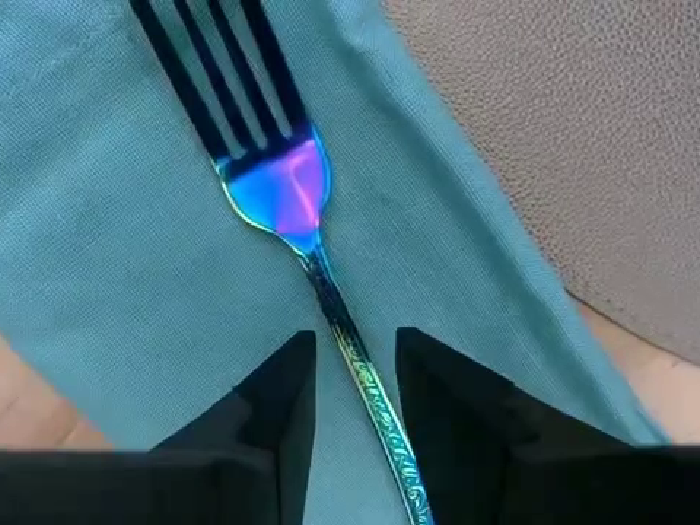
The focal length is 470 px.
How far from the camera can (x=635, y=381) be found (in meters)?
0.137

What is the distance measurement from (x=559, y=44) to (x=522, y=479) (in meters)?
0.102

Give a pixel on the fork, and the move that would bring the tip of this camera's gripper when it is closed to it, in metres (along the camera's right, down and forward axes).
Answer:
(280, 184), offset (-0.019, -0.039, 0.004)

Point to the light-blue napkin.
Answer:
[63, 219]

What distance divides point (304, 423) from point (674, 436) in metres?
0.123

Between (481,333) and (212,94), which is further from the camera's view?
(481,333)

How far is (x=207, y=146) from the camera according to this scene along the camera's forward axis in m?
0.111

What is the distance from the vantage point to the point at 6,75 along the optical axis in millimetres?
106

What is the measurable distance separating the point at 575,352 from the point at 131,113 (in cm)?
12.9

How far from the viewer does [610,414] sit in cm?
13.6

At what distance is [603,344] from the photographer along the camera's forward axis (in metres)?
0.133

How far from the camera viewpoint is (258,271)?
12.1 cm

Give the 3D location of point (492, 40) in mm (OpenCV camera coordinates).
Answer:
(33, -53, 115)

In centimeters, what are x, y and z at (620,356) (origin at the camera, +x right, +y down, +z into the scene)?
(7.4, 2.6, 13.5)

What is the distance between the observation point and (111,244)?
0.379ft

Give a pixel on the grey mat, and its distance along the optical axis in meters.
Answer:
(603, 161), 0.122 meters

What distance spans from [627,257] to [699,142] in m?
0.032

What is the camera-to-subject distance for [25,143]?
10.9cm
